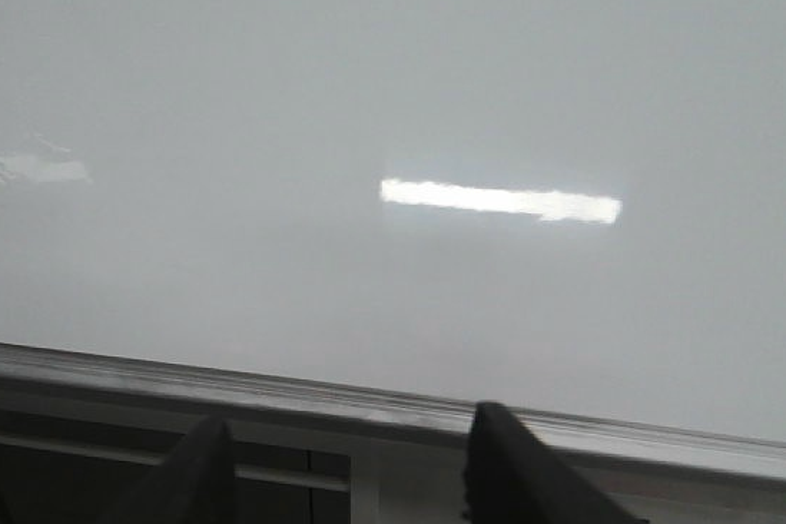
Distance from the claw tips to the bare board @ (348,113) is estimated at 26.6 cm.
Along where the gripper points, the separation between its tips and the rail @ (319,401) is 23.0 cm.
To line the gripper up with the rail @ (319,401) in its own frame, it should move 1.5 cm left and 12.8 cm down.
